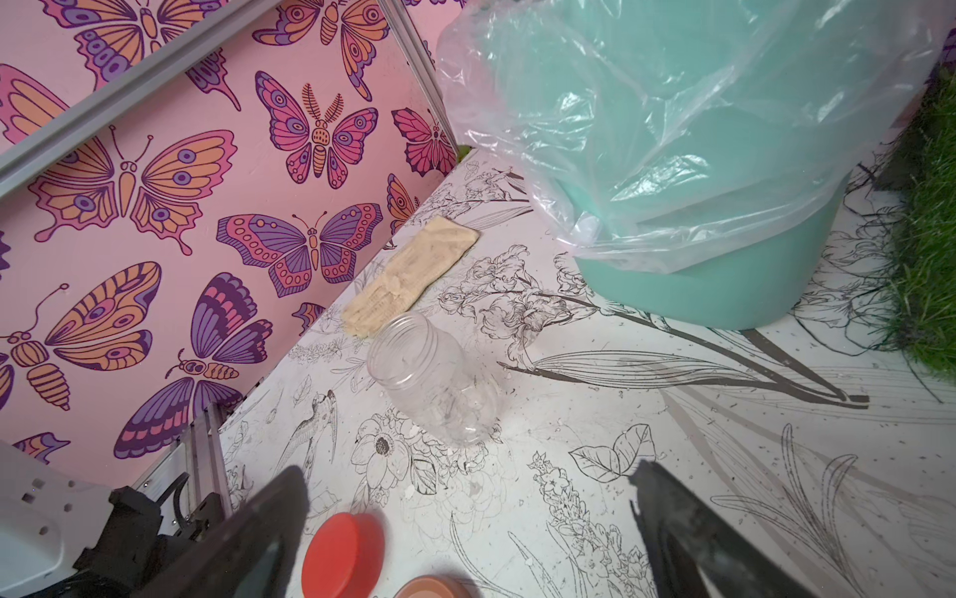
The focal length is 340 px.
how far till the fingertips are even with the jar
Give it in meters. Roughly is fine.
Approx. 0.15 metres.
To get my fingers lined up with the jar, which way and how far do I move sideways in meters? Roughly is fine.
Maybe 0.02 metres to the left.
